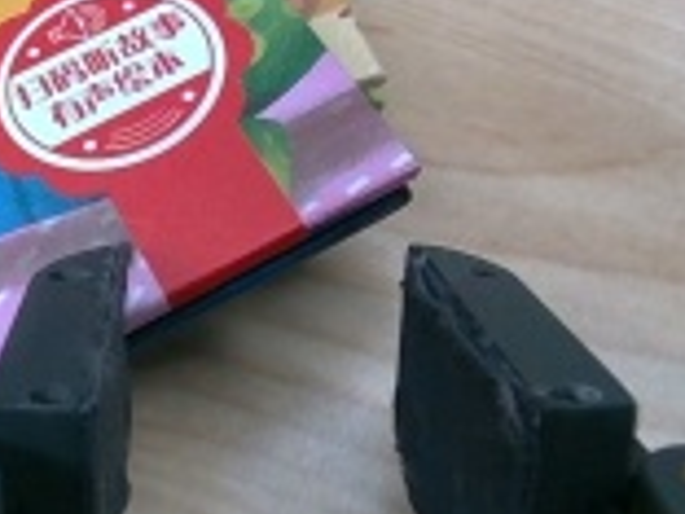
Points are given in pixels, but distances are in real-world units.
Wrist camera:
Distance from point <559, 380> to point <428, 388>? About 1.9 centimetres, straight-line.
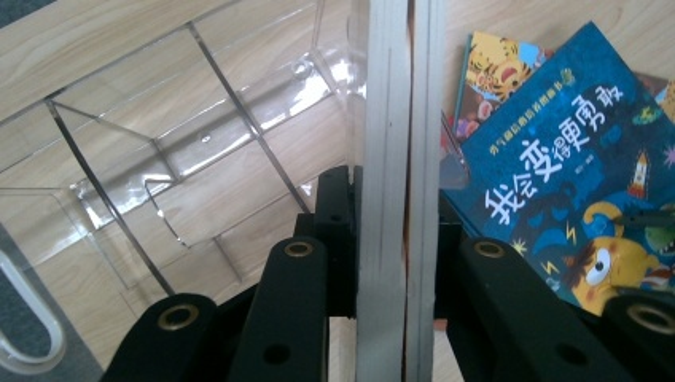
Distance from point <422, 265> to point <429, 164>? About 2.1 centimetres, straight-line.
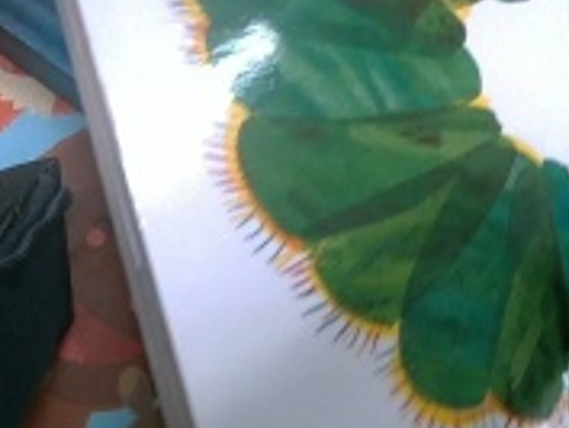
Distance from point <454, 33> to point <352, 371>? About 5.2 centimetres, straight-line.
